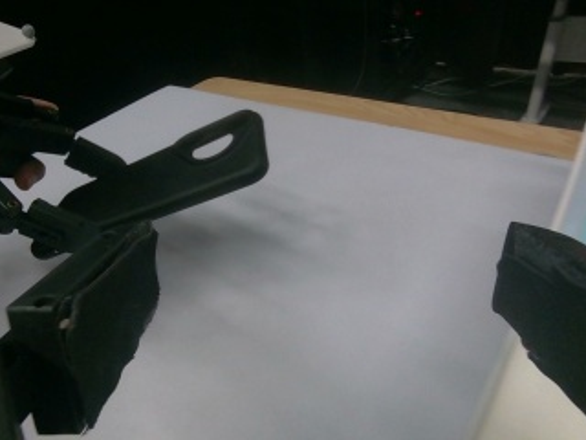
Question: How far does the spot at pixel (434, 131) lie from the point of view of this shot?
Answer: 46.5 cm

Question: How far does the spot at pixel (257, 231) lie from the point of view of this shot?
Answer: 33.7 cm

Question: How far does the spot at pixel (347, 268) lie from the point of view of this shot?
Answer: 29.3 cm

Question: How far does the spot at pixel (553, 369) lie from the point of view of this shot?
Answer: 8.0 cm

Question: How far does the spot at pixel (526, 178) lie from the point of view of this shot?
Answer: 34.6 cm

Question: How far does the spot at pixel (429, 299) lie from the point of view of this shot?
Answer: 26.2 cm

